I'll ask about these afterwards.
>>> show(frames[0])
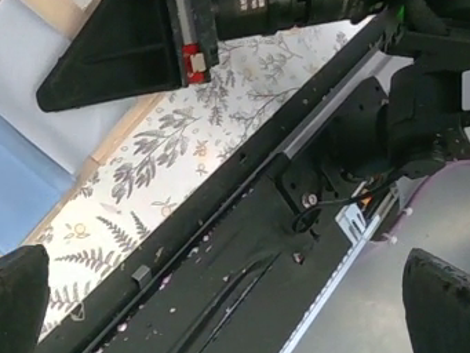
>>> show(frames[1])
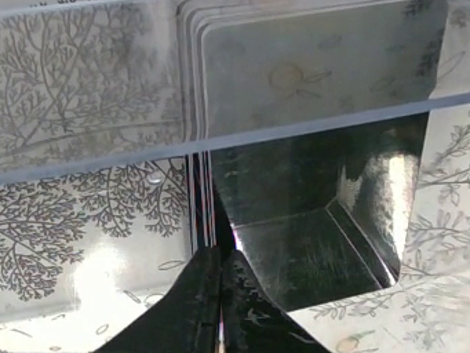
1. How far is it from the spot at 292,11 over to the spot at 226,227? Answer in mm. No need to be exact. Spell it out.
Fifty-four millimetres
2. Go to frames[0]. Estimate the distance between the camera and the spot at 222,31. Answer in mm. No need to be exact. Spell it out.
Three hundred twenty-eight millimetres
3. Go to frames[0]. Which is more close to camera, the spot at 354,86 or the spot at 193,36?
The spot at 193,36
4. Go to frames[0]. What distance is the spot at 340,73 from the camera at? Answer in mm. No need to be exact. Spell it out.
Six hundred twenty-nine millimetres
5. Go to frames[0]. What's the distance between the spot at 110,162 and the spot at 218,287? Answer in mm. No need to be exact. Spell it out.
One hundred thirty-two millimetres
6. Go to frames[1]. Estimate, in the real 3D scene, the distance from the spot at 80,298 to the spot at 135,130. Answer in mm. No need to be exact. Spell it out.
Fifty-nine millimetres
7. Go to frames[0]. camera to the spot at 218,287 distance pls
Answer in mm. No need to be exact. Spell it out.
Four hundred seventy-seven millimetres
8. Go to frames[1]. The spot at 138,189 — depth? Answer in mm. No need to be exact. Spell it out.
One hundred fifty-five millimetres
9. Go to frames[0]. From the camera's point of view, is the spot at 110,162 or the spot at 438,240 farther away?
The spot at 438,240
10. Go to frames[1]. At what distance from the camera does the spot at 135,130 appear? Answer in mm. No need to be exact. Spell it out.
One hundred forty-five millimetres
